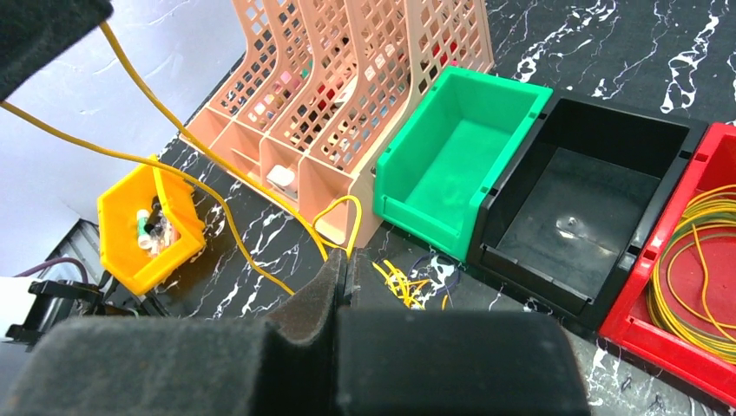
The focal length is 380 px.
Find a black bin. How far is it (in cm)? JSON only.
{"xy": [578, 195], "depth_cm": 37.7}
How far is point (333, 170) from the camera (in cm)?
40.7
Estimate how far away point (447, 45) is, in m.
0.411
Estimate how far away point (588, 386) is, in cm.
3.0
